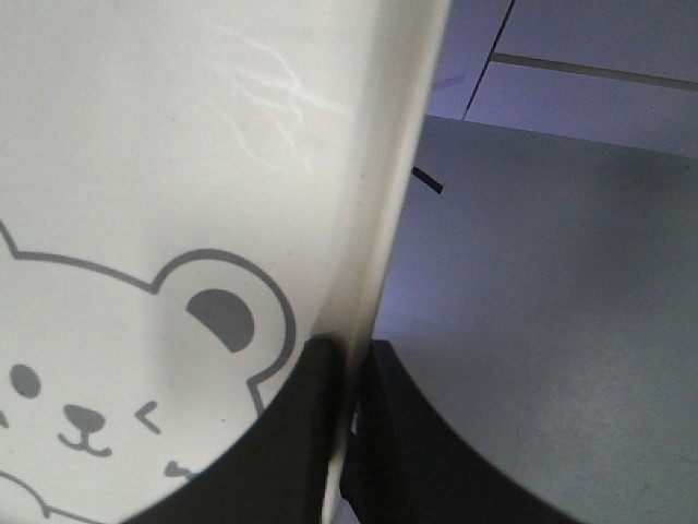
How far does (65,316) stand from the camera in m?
0.14

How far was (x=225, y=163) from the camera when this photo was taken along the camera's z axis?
0.12 m

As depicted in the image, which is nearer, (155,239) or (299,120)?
(299,120)

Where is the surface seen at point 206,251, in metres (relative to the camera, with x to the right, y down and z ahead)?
(-0.033, 0.002, 0.129)

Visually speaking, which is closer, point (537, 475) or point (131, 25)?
point (131, 25)

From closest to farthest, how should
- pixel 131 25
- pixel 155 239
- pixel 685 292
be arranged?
pixel 131 25
pixel 155 239
pixel 685 292

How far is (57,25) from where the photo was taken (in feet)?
0.36

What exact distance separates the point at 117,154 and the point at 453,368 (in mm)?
1023

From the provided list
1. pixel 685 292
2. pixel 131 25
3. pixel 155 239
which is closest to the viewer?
pixel 131 25

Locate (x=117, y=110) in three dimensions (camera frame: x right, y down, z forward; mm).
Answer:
(-49, -28, 116)

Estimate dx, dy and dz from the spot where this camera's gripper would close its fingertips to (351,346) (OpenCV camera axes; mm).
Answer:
(1, -7, 1)

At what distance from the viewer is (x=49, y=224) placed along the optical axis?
0.14 metres

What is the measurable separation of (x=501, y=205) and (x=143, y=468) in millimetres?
1003

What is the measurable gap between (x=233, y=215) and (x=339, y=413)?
0.05 meters

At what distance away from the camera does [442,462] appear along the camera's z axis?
7.2 centimetres

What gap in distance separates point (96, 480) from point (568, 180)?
1065 millimetres

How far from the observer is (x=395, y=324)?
1.08 m

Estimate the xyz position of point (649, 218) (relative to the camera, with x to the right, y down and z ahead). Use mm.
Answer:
(588, -49, 1055)

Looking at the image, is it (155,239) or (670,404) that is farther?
(670,404)

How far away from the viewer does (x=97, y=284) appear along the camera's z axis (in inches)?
5.41

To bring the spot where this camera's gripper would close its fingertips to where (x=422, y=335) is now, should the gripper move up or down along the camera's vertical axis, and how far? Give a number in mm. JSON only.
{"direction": "down", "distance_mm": 153}

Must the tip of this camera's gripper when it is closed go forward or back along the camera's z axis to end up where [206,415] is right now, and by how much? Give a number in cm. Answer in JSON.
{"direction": "forward", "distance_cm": 2.2}

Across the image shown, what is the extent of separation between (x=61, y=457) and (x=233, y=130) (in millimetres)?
111

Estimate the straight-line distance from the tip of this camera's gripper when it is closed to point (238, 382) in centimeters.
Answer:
3.3

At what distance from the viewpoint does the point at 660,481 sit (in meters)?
1.06

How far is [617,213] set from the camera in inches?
41.95

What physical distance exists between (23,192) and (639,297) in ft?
3.73
